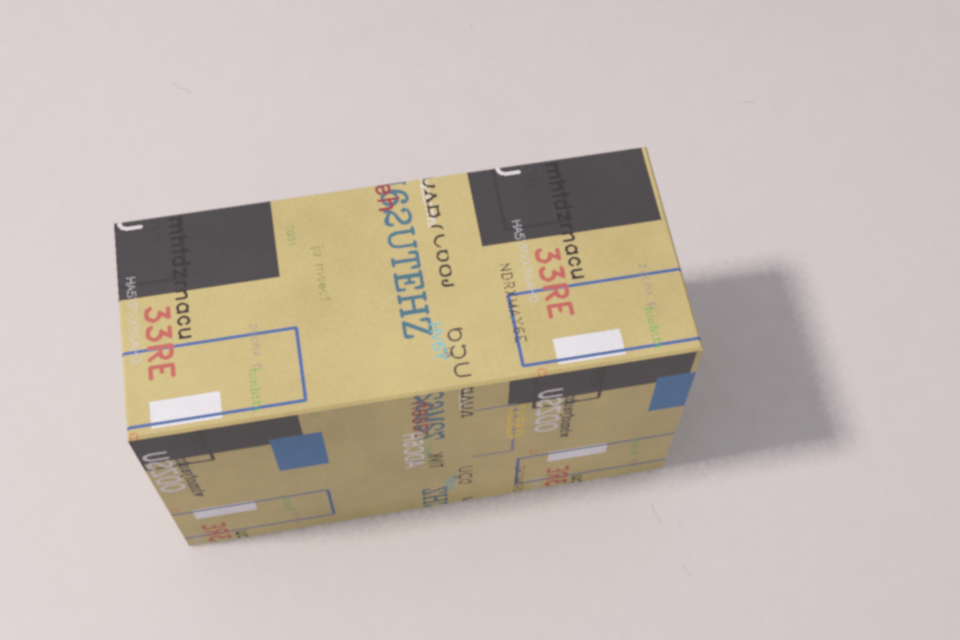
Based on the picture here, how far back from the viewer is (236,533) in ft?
1.421

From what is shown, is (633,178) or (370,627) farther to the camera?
(370,627)

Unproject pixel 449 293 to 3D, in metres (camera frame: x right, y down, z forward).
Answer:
(-0.008, -0.007, 0.377)

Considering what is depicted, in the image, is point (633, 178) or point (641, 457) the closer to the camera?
point (633, 178)

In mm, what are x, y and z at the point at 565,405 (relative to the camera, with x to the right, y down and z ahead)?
(24, 24, 388)

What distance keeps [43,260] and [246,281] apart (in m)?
0.140

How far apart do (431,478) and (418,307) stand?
0.228 ft

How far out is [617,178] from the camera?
395 millimetres

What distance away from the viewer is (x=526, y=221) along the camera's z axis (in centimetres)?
38.8

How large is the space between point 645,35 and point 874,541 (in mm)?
215

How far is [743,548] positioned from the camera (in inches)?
17.23

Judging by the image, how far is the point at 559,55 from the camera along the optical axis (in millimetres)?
528

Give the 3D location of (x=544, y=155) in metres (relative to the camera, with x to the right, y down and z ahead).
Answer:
(0.024, -0.061, 0.507)

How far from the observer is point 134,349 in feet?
1.208

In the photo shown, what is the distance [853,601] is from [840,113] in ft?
0.622

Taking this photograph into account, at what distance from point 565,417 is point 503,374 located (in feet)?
0.124

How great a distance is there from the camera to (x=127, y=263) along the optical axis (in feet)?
1.249

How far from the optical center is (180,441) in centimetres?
36.3

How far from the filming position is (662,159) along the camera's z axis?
0.506 metres

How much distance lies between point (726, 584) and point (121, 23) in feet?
1.031
